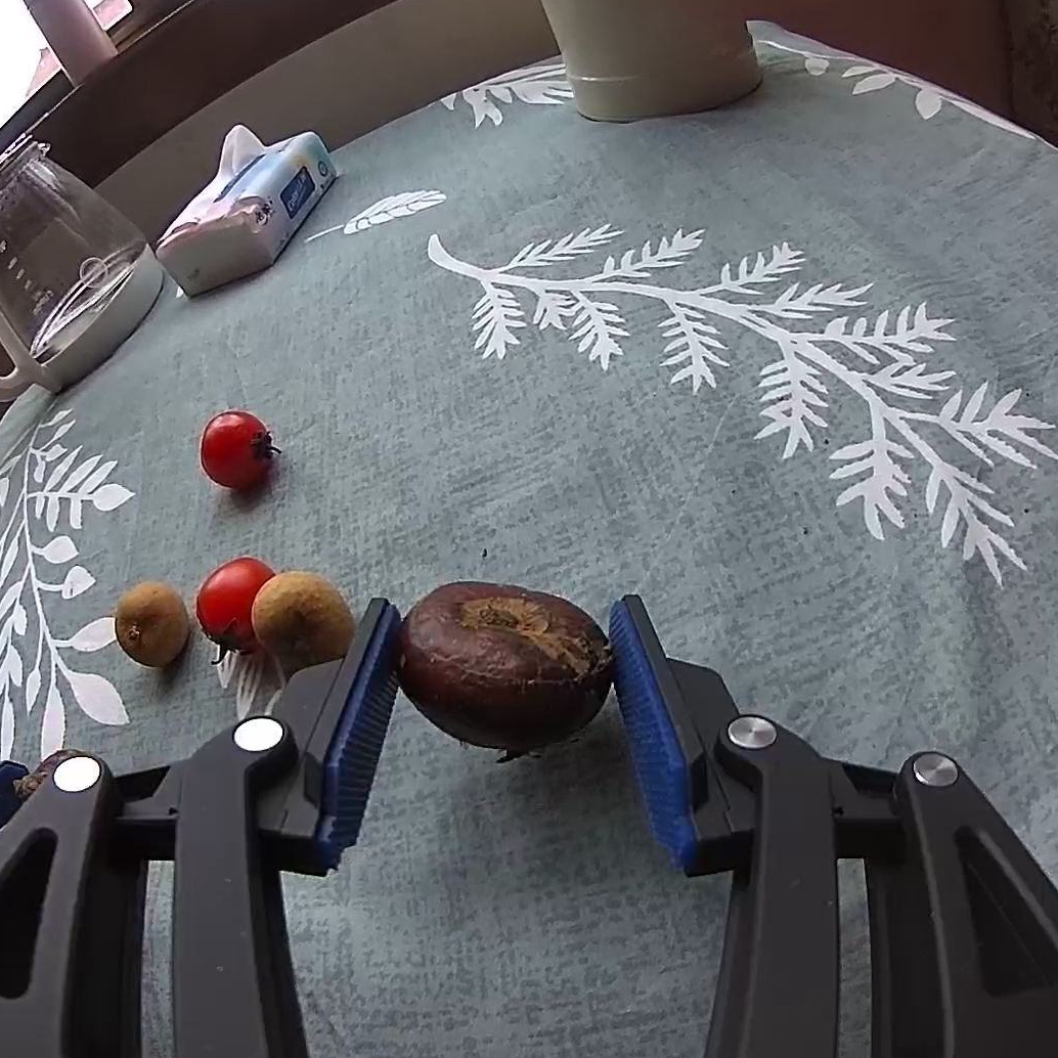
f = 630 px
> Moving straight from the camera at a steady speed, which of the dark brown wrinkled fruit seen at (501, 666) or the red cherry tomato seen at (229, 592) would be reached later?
the red cherry tomato
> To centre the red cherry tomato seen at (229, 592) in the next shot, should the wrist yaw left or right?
left
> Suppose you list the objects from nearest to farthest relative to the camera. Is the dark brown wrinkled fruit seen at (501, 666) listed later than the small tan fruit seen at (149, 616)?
no
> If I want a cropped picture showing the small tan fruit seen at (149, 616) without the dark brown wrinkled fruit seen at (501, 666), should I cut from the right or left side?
right
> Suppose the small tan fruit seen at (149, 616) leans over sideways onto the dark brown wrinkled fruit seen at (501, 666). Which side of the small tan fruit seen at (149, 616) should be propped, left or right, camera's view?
right
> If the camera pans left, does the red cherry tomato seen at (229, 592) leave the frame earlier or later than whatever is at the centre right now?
later
